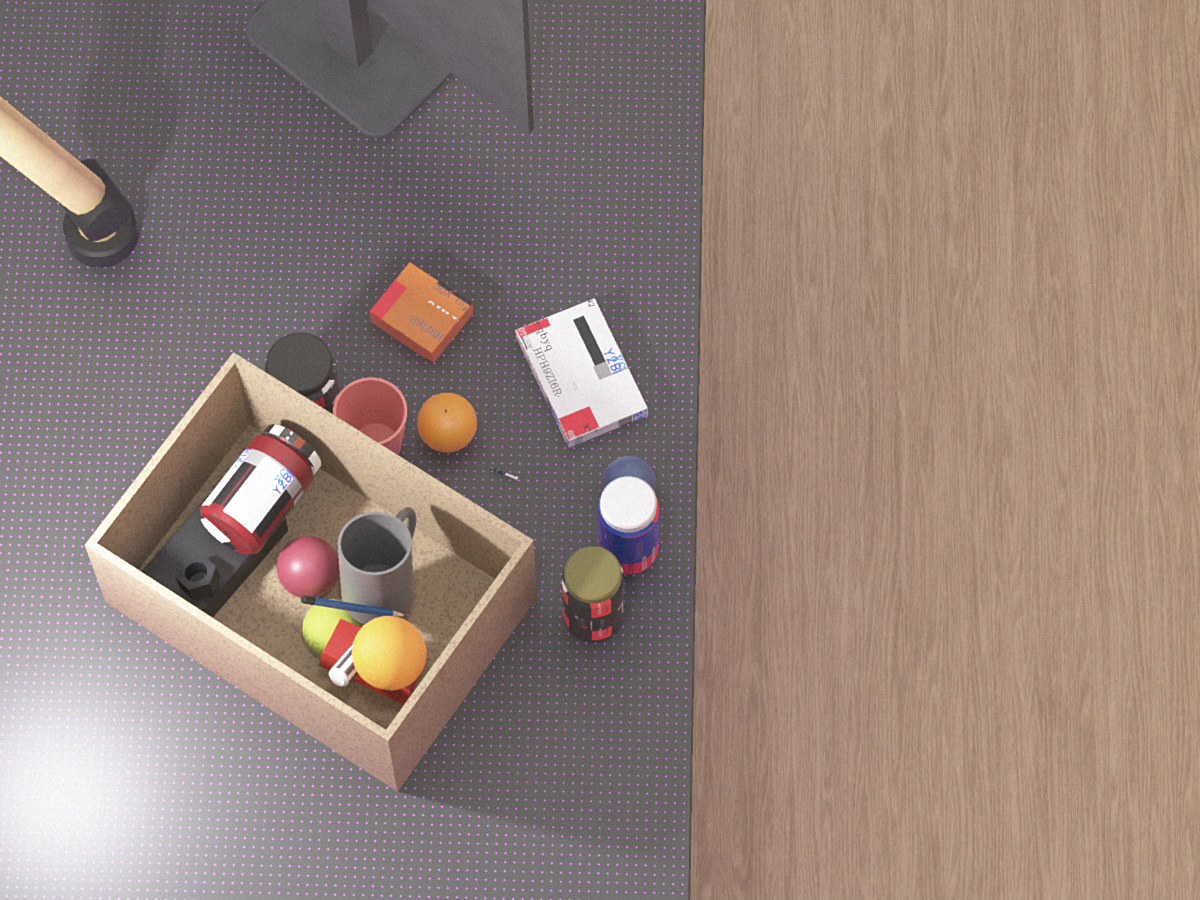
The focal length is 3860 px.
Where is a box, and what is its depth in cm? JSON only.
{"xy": [581, 372], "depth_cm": 419.6}
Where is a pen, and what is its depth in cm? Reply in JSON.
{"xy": [349, 606], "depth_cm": 397.6}
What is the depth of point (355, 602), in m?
4.009
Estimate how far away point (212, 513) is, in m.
4.031
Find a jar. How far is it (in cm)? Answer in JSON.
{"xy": [260, 489], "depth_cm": 403.7}
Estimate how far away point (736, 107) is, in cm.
510.5
